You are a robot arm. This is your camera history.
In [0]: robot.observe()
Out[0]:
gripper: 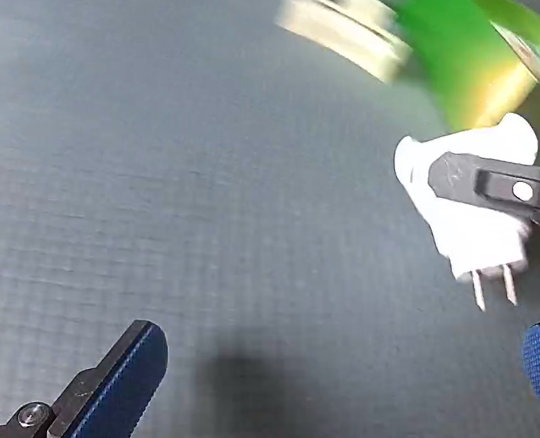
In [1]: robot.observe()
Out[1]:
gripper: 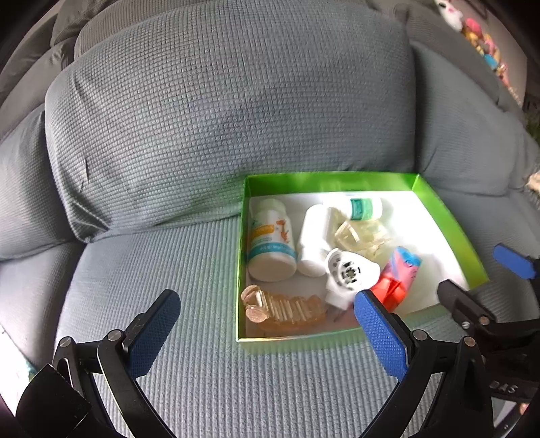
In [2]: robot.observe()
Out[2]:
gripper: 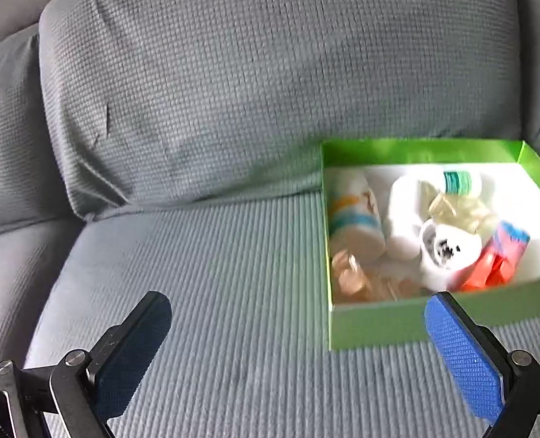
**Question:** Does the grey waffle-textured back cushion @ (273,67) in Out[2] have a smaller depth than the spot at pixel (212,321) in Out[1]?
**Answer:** No

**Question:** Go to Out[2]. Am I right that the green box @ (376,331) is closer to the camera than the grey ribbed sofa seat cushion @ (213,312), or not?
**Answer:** Yes

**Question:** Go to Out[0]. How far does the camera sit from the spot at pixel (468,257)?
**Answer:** 16.8 centimeters

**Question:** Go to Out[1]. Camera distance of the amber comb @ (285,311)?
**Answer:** 17.2 centimeters

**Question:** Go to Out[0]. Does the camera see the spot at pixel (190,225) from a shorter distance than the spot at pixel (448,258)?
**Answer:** Yes

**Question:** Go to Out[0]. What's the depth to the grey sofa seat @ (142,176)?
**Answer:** 16.9 centimeters

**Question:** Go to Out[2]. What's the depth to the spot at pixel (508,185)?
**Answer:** 29.2 centimeters

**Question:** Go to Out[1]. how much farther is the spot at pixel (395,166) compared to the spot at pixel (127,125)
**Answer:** 8.2 centimeters

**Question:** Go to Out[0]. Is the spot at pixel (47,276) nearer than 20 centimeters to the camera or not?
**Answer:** Yes

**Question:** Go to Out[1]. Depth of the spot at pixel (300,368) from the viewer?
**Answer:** 17.0 centimeters

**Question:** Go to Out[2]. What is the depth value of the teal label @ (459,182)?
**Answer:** 29.3 centimeters

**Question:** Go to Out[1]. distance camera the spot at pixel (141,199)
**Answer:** 27.0 centimeters

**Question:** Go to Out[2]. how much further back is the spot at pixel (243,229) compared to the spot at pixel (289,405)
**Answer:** 14.8 centimeters

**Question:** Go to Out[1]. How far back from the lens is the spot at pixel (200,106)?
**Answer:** 20.3 centimeters

